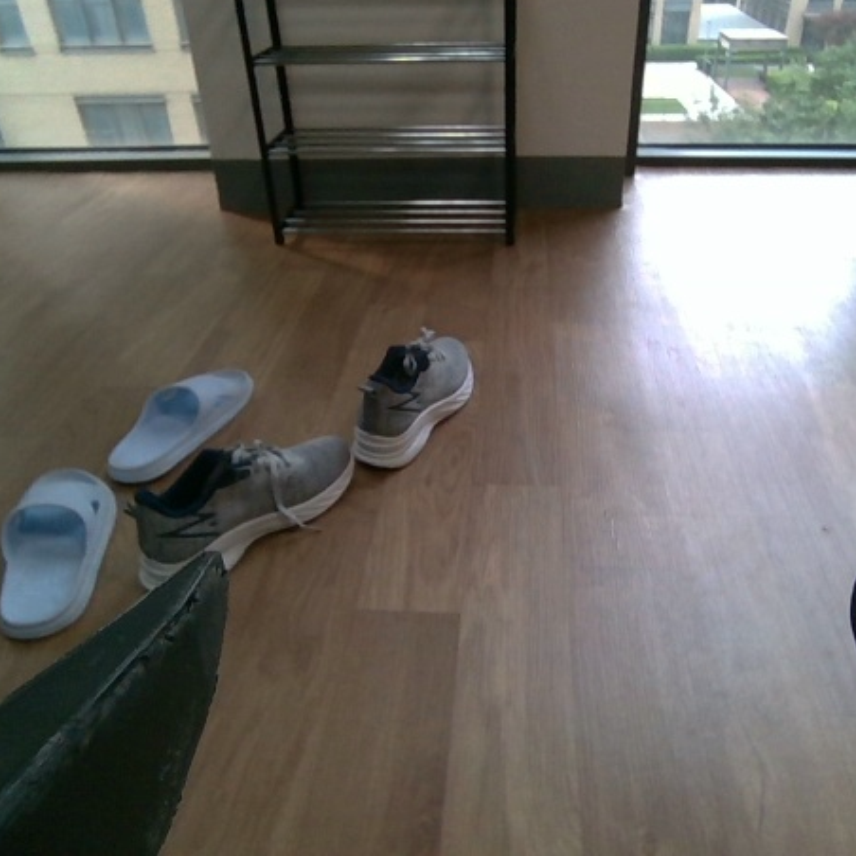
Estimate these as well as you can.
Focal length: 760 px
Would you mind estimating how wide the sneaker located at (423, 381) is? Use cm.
9.9 centimeters
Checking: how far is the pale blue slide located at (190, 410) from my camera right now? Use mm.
964 millimeters
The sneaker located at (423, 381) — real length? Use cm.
19.9 centimeters
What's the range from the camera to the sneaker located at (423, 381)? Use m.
0.925 meters
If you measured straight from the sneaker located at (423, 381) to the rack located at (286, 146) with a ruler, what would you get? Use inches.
38.0 inches
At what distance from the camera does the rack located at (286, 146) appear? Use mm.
1642 millimeters
